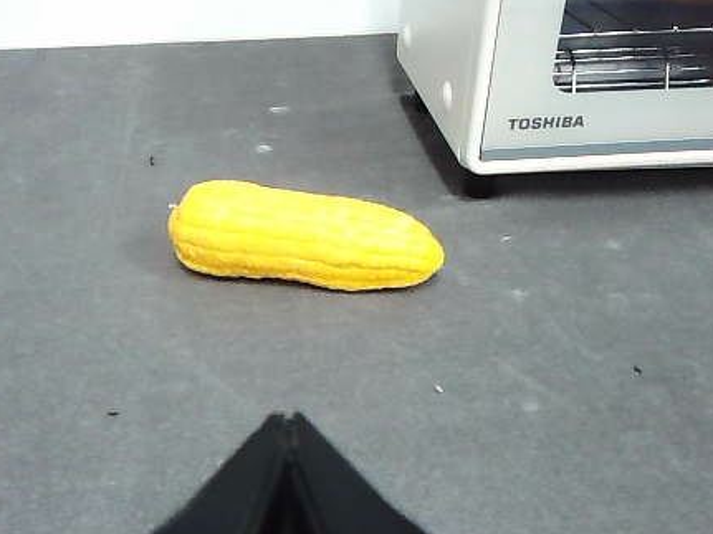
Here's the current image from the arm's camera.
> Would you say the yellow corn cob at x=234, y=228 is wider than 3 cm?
yep
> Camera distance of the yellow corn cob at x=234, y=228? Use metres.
The camera is 0.357 m from the yellow corn cob at x=234, y=228.
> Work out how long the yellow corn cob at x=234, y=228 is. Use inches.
Roughly 5.3 in at its longest.
